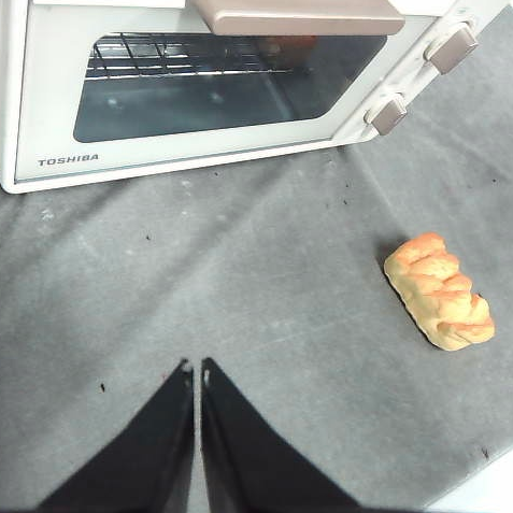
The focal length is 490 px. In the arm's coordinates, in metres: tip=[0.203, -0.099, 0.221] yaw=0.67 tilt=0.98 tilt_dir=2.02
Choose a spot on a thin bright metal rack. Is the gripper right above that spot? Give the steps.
Thin bright metal rack: at (185, 57)
Spot straight below the gripper: (94, 478)
Offset right in the image ~ 0.038 m
Offset up in the image ~ 0.360 m
Image right, in the arm's axes = (cos(yaw), sin(yaw)) = (cos(0.67), sin(0.67)) = (0.784, 0.621)
Image up, in the arm's axes = (-sin(yaw), cos(yaw)) = (-0.621, 0.784)
Move = offset right * image right + offset up * image up = 0.038 * (0.784, 0.621) + 0.360 * (-0.621, 0.784) = (-0.194, 0.306) m
Goal = tip + move = (0.203, -0.099) + (-0.194, 0.306) = (0.009, 0.207) m
Distance to move = sqrt((-0.194)**2 + 0.306**2) = 0.362 m
Lined up (within 0.02 m)? 0.362 >= 0.02, so no
